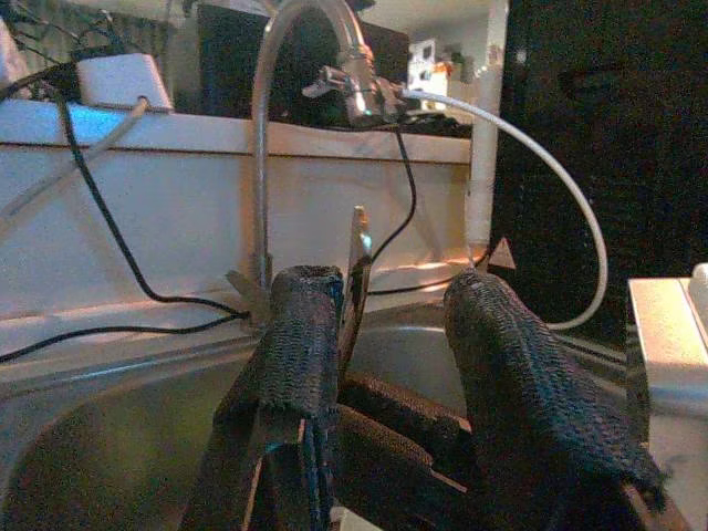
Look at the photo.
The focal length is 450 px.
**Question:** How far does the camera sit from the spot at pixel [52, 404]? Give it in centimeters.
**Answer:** 37.2

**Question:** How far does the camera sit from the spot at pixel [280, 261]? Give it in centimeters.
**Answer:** 58.8

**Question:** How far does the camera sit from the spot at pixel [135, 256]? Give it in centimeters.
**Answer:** 47.4

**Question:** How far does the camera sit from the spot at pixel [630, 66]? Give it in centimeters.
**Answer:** 46.5

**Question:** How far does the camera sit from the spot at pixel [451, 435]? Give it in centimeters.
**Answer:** 12.4

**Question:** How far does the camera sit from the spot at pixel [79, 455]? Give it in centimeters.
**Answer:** 36.3

